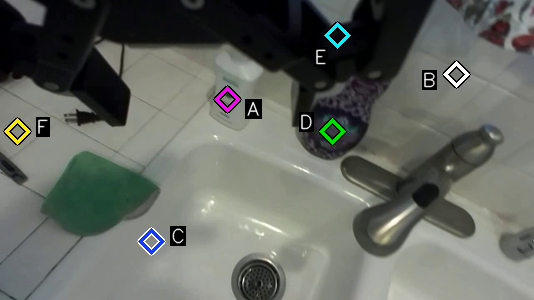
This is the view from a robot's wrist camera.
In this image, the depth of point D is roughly 49.6 centimetres.
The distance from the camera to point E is 11.5 centimetres.
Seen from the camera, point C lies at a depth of 57.3 centimetres.
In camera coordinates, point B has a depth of 44.4 centimetres.
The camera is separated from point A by 51.2 centimetres.
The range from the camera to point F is 48.0 centimetres.
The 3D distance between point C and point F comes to 28.1 centimetres.
